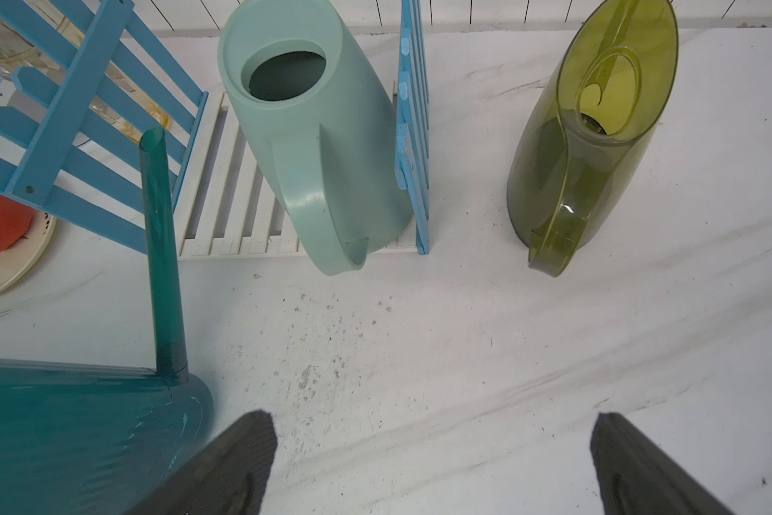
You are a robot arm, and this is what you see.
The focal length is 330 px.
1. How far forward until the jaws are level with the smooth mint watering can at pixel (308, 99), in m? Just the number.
0.148
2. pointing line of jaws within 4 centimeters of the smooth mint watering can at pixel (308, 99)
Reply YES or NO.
NO
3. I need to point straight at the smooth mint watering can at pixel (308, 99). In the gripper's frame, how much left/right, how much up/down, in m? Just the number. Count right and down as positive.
[-0.077, -0.069]
